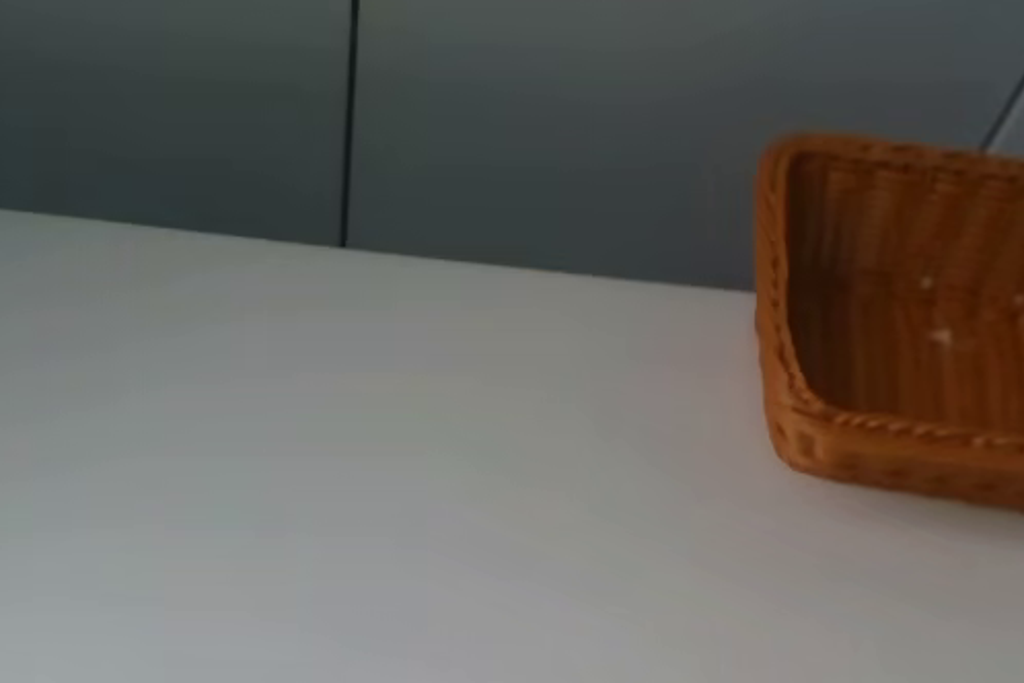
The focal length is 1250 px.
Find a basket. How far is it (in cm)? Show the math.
Location: (924, 270)
Edge pixels: (921, 149), (921, 492)
Size in pixels = 492 − 149 = 343 px
Actual size ≈ 18.3 cm
Distance = focal length × actual size ÷ size in pixels = 1250 × 18.3 ÷ 343 = 66.7 cm
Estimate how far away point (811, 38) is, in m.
0.70
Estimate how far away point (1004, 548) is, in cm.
61.2
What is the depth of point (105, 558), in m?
0.55
